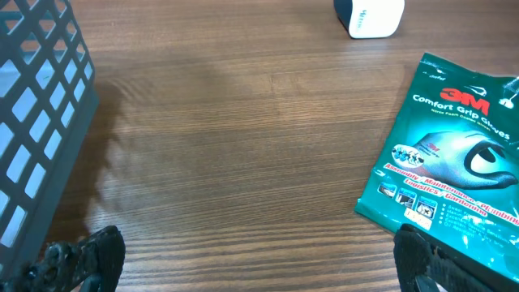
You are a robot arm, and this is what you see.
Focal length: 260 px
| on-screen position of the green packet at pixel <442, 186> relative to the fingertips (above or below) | above |
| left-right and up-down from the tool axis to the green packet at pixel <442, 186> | 174 millimetres to the right and 72 millimetres down |
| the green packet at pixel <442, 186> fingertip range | 233 millimetres |
